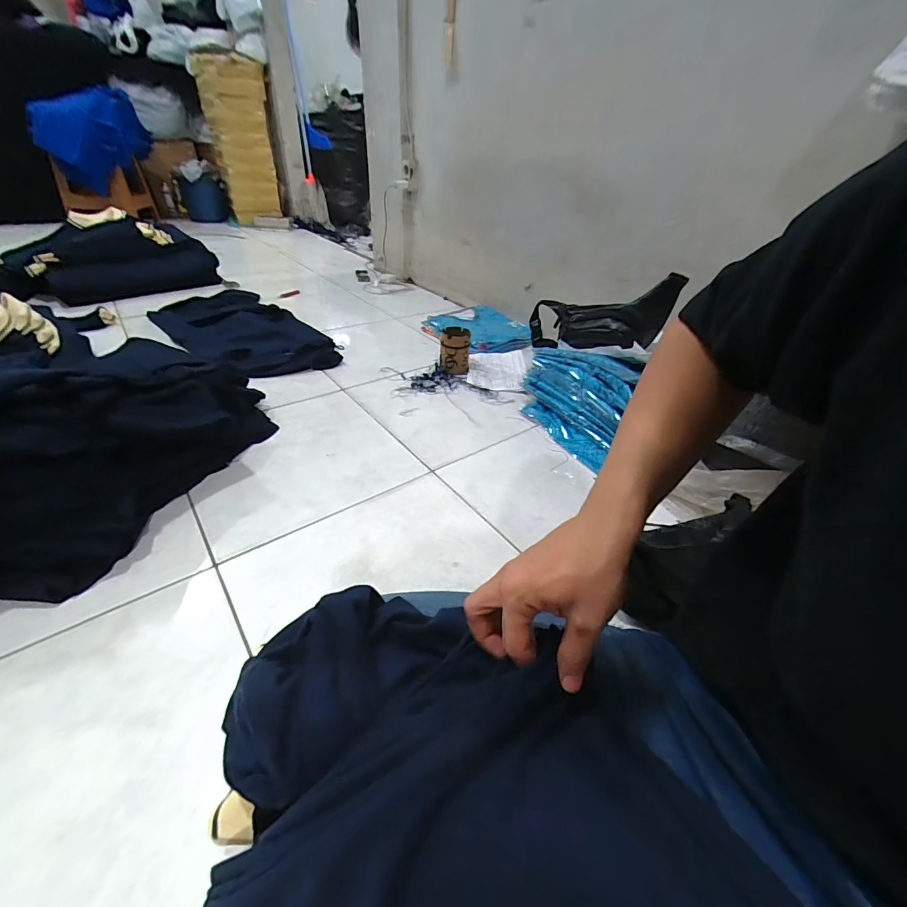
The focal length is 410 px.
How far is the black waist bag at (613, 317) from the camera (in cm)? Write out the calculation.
Endpoints: (530, 318), (686, 285)
Physical size ≈ 38.3 cm
Apparent size = sqrt((686 - 530)^2 + (318 - 285)^2) = 159 px
Distance = focal length * physical size / apparent size = 410 * 38.3 / 159 = 98.8 cm
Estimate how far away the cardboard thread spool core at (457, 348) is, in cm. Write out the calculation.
Endpoints: (456, 326), (454, 376)
Physical size ≈ 13.9 cm
Apparent size = sqrt((456 - 454)^2 + (376 - 326)^2) = 50 px
Distance = focal length * physical size / apparent size = 410 * 13.9 / 50 = 114.0 cm
